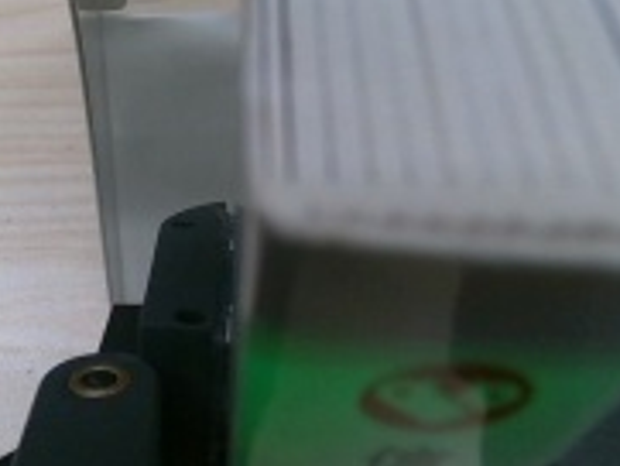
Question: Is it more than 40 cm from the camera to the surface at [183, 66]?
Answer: no

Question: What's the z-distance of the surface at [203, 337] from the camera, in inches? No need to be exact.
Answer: About 3 in from the camera.

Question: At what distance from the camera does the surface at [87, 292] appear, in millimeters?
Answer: Approximately 163 mm.

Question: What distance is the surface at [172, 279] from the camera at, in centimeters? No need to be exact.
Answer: The depth is 9 cm.

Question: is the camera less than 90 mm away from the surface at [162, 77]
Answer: no

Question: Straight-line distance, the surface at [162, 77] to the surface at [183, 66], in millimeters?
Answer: I'd say 7 mm.

